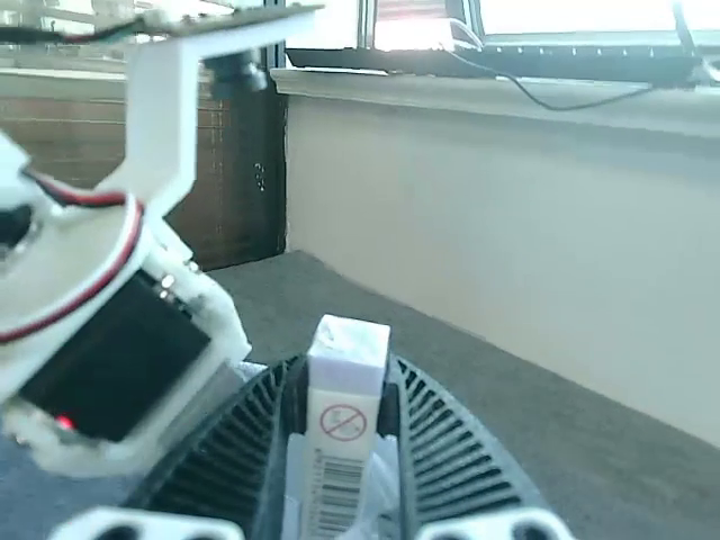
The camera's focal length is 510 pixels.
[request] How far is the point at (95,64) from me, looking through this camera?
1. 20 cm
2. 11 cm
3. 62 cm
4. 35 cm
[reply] 3
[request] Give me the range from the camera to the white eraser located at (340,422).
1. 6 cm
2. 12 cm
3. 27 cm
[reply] 2
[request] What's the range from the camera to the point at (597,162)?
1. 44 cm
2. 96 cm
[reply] 1
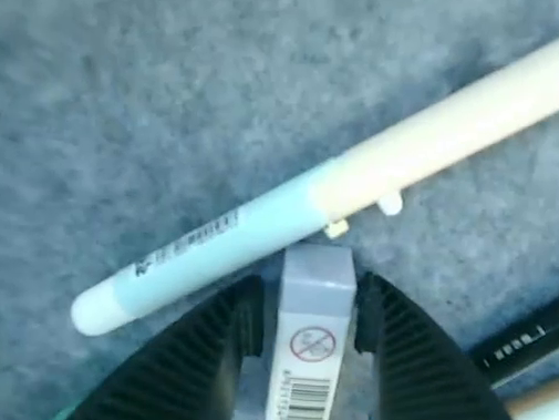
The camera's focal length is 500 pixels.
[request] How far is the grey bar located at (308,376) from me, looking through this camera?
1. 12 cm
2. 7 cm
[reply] 1
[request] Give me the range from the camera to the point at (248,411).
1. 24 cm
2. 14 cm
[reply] 2
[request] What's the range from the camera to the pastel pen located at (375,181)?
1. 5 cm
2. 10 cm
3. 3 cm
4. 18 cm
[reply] 2
